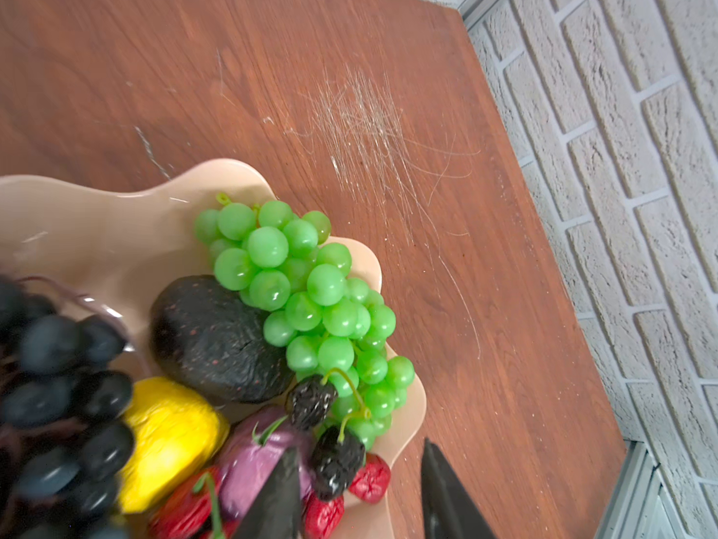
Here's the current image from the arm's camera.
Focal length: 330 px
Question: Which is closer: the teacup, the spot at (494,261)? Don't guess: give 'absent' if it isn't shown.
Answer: absent

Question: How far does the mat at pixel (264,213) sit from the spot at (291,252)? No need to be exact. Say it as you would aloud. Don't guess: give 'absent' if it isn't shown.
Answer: absent

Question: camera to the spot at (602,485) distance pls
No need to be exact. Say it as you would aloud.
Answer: forty-six centimetres

